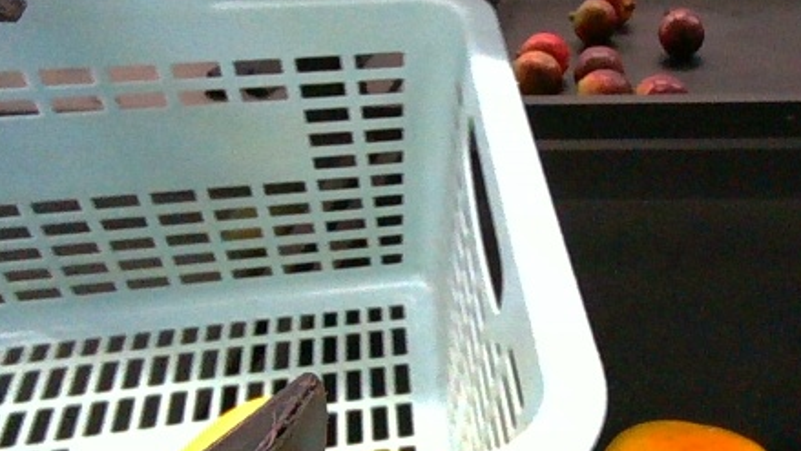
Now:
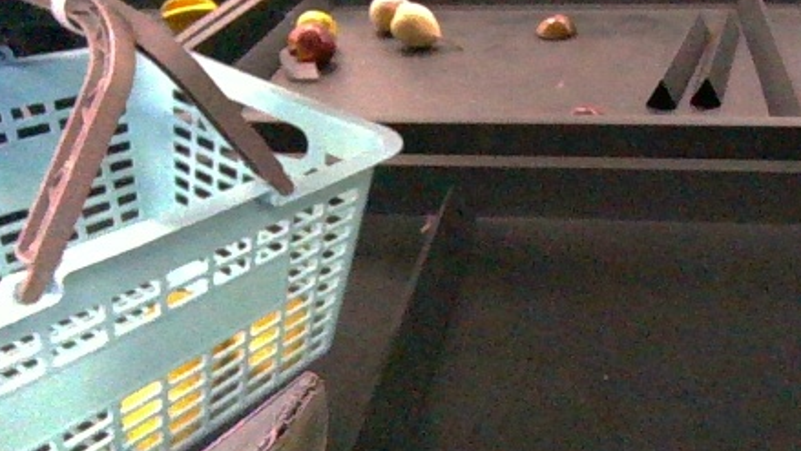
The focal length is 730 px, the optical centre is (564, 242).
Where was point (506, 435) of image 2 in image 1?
hidden
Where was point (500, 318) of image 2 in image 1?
hidden
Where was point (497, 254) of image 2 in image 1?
hidden
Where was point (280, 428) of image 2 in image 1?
on the gripper
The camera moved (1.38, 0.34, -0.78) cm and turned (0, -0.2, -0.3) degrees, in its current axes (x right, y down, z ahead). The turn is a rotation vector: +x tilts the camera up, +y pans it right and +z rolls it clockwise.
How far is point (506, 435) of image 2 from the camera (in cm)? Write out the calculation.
In image 1: hidden, so can't triangulate
Estimated depth ~ 61.1 cm
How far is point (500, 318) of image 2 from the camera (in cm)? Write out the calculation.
In image 1: hidden, so can't triangulate
Estimated depth ~ 73.8 cm
